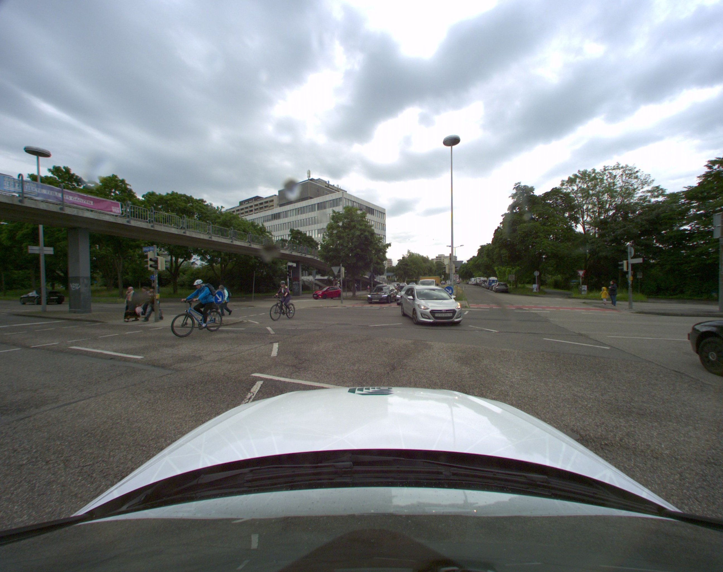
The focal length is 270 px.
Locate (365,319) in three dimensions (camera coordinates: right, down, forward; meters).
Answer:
(-0.05, 1.55, 12.09)

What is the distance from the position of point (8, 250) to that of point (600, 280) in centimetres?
7685

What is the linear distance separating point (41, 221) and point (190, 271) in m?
37.8

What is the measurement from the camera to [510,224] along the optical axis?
1396 inches

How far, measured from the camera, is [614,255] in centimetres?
2672

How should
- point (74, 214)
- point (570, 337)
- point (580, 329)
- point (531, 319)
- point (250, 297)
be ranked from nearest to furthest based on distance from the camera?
point (570, 337) → point (580, 329) → point (531, 319) → point (74, 214) → point (250, 297)

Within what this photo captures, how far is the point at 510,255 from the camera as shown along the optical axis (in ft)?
131

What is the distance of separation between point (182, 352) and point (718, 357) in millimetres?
10088

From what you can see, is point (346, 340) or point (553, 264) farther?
point (553, 264)

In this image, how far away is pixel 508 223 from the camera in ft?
117

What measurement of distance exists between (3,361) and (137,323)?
254 inches

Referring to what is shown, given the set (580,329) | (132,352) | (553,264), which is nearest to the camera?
(132,352)

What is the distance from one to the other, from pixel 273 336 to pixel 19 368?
193 inches

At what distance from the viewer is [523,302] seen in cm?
2112

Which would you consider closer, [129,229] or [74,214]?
[74,214]

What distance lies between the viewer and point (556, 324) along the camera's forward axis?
9799 millimetres

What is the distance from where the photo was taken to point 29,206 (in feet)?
41.8

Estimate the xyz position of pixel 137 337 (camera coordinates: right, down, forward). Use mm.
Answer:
(-6995, 1606, 8278)

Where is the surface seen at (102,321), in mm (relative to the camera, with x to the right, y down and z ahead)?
(-11967, 1676, 12276)

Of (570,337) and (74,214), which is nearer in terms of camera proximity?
(570,337)

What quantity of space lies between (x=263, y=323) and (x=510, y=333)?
9.15m

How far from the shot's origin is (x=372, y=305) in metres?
19.5

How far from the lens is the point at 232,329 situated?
379 inches
